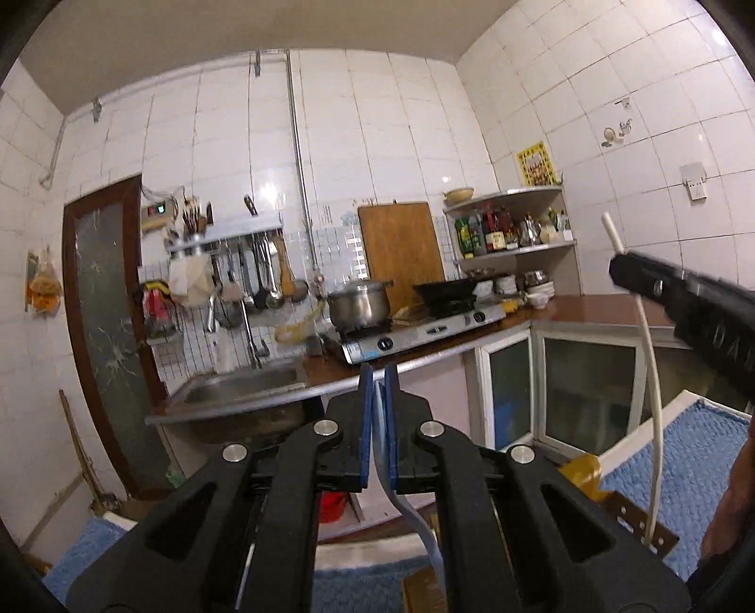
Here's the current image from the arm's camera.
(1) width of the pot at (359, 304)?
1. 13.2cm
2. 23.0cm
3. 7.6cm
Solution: 2.
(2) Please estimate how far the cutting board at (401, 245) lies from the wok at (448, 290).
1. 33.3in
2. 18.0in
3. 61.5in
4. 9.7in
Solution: 2.
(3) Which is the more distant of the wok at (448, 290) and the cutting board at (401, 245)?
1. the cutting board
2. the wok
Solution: 1.
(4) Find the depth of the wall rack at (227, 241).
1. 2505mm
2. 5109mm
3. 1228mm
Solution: 3.
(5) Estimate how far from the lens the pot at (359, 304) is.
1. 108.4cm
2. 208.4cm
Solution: 1.
